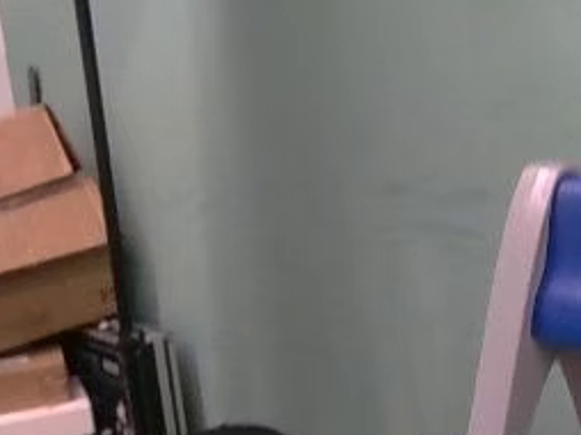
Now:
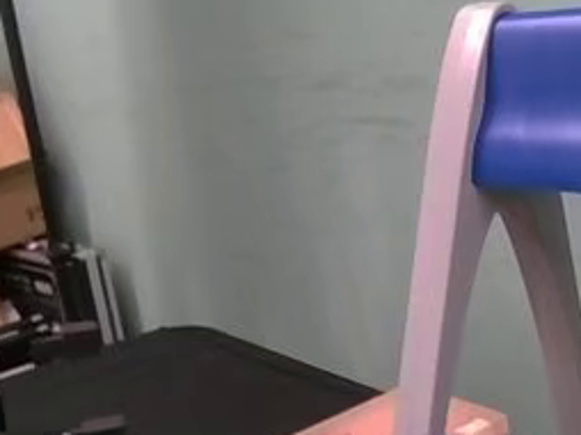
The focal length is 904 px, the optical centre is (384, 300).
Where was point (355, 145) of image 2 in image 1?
[421, 250]
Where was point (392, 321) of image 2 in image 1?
[450, 425]
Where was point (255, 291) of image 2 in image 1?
[316, 385]
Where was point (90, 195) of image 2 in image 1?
[162, 280]
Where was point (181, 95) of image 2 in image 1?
[255, 191]
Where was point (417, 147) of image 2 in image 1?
[482, 257]
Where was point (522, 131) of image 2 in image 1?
out of view
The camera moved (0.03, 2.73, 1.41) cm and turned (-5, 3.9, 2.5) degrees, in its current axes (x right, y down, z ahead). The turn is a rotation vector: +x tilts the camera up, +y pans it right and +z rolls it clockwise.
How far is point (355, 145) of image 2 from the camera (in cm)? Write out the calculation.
Same point in image 1: (421, 250)
Lens distortion: small
Without the rotation = (421, 250) rotated by (5, -3.9, -2.5) degrees = (356, 170)
Parallax in y = 170 - 145 = 25 px
Pixels from centre = 170 - 300 = -130 px
Depth = (focal length · move down - pixels from centre · move ahead) / parallax = (904 · 2.73 - (-130) · 1.41) / 25 = (2467.92 - (-183.3)) / 25 = 2651.22 / 25 = 106.0 cm
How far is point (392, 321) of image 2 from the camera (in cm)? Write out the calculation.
Same point in image 1: (450, 425)
Lens distortion: small
Without the rotation = (450, 425) rotated by (5, -3.9, -2.5) degrees = (392, 343)
Parallax in y = 343 - 321 = 22 px
Pixels from centre = 343 - 300 = 43 px
Depth = (focal length · move down - pixels from centre · move ahead) / parallax = (904 · 2.73 - 43 · 1.41) / 22 = (2467.92 - 60.63) / 22 = 2407.29 / 22 = 109.4 cm
